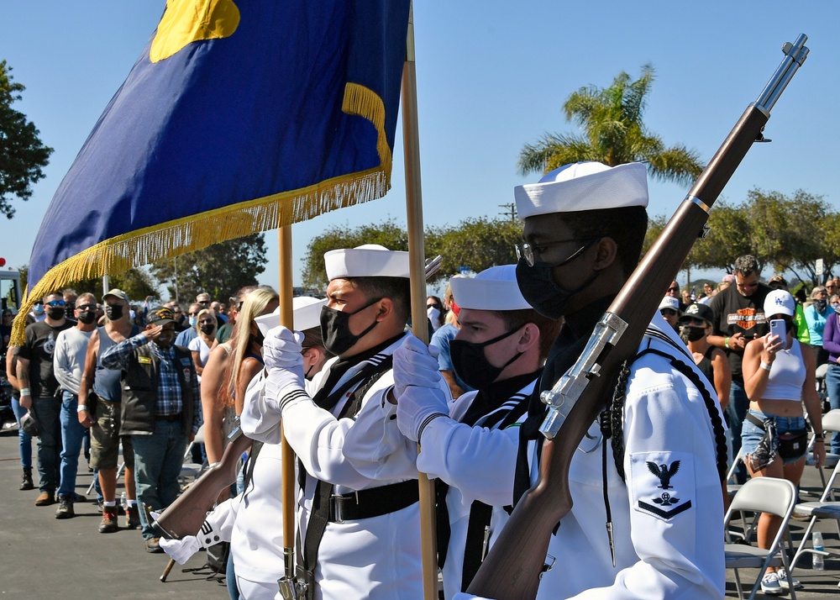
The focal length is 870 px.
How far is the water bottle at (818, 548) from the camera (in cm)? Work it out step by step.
Endpoints: (817, 531), (818, 570)
True size ≈ 30.6 cm
Apparent size = √((818 − 817)² + (570 − 531)²) = 39 px
Depth = focal length × true size / apparent size = 870 × 30.6 / 39 = 682.6 cm
